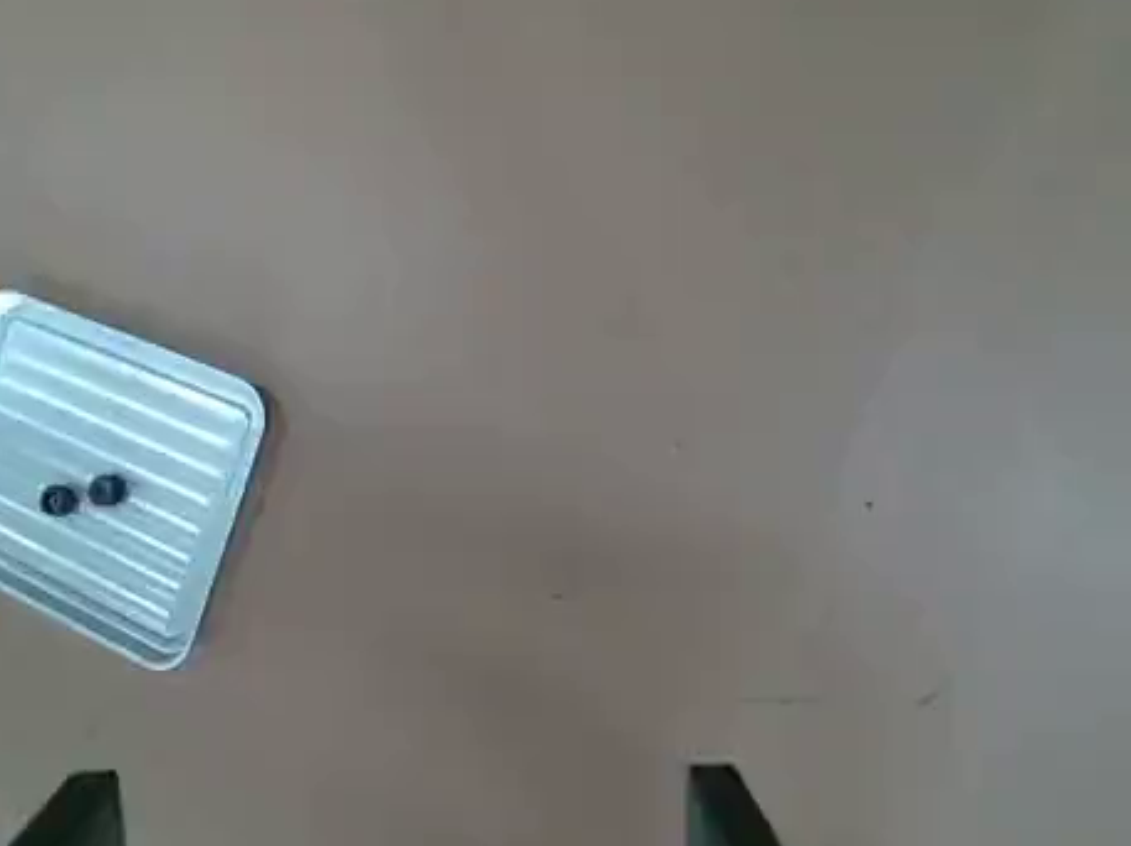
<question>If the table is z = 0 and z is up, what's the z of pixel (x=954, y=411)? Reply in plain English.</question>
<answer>Its height is 0.0 cm.</answer>
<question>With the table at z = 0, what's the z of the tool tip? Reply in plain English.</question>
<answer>I'd estimate 39.1 cm.</answer>
